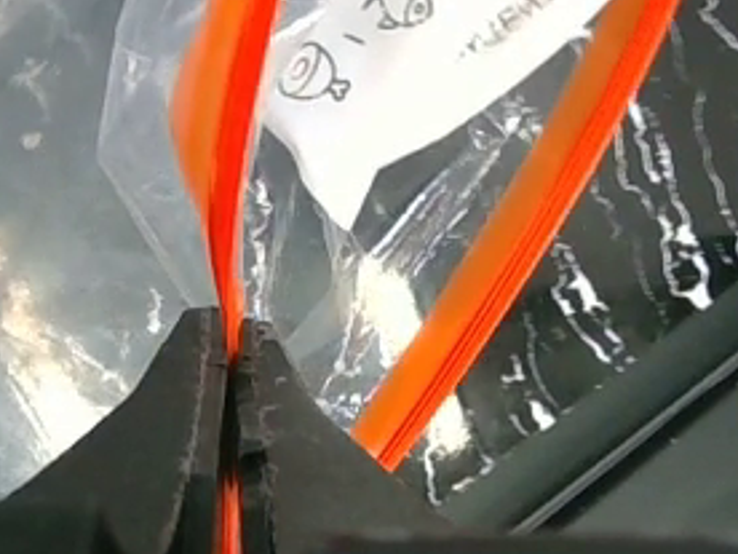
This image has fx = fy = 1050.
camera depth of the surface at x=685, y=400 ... 50.1cm
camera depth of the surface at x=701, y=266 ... 50.2cm
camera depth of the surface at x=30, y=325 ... 34.8cm
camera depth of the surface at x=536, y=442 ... 45.3cm
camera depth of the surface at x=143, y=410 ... 10.5cm
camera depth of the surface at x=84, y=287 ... 35.9cm
